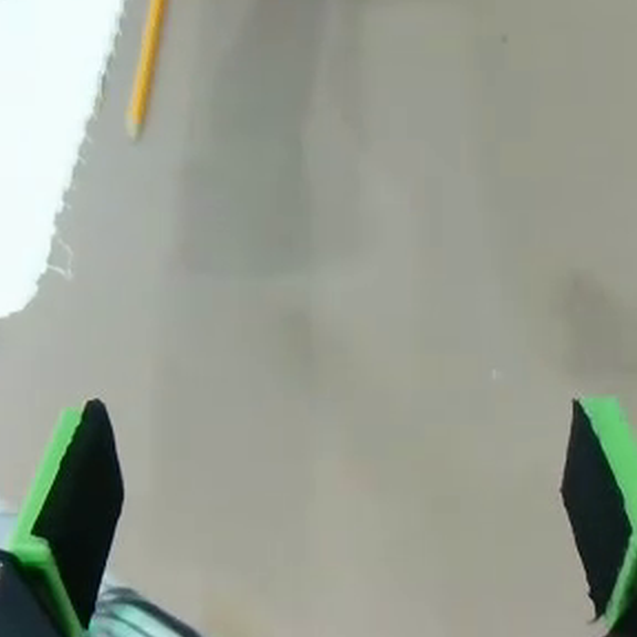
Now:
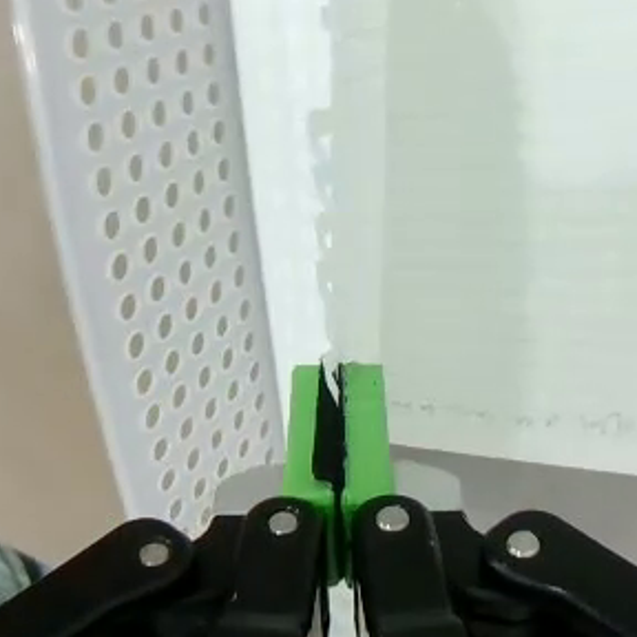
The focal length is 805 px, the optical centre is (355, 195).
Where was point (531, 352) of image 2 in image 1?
out of view
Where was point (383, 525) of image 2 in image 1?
on the gripper
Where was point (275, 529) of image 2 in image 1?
on the gripper
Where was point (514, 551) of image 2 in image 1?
on the gripper
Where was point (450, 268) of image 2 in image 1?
out of view
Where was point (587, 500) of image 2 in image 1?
out of view
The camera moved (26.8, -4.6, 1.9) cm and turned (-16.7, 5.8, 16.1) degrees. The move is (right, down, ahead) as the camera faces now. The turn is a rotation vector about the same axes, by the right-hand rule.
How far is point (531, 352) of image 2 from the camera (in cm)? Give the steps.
In image 1: out of view, so can't triangulate
Depth: about 22.7 cm
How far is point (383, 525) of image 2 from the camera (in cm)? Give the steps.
In image 1: it moves with the camera, so can't triangulate
Depth: about 9.7 cm
